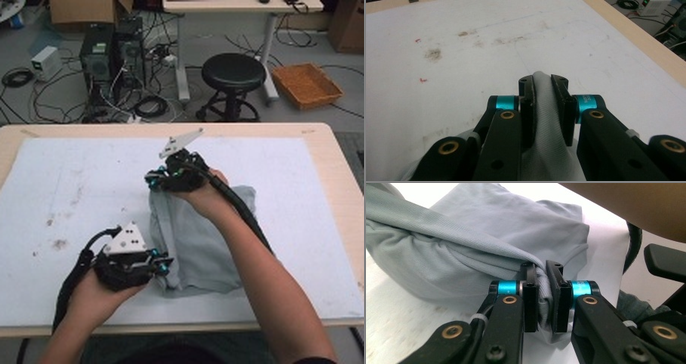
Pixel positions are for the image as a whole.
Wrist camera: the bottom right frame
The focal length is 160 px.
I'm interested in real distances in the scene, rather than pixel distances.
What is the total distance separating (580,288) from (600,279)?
145 mm

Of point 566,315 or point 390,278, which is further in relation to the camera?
point 390,278

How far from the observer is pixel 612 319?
6.2 centimetres

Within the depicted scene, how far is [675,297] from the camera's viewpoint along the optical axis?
1.275 feet

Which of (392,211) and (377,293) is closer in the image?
(392,211)

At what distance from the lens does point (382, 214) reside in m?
0.122

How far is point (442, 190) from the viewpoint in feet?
1.019

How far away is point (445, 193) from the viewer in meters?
0.304

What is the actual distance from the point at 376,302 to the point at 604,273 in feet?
0.894

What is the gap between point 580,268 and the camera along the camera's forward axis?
0.223 m

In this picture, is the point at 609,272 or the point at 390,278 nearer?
the point at 390,278

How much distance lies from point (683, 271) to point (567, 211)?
0.267 meters

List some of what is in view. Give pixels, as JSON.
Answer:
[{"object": "forearm", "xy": [630, 205]}, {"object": "fabric", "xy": [460, 247]}]

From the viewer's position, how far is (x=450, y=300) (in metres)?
0.177

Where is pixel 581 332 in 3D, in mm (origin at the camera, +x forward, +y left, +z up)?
(72, -25, -26)

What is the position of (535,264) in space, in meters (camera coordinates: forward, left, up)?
(0.107, -0.006, 0.006)

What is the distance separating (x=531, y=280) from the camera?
87mm

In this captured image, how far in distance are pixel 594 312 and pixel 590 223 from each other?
0.844 feet
